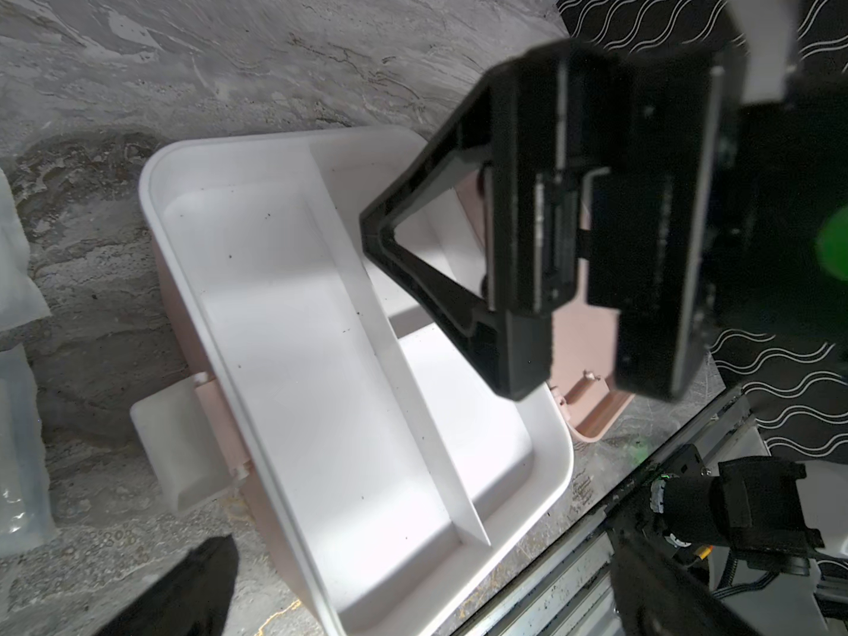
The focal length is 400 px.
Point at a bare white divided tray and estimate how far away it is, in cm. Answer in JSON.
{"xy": [411, 471], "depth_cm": 21.2}
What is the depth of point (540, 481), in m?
0.238
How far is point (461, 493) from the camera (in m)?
0.209
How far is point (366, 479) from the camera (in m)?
0.197
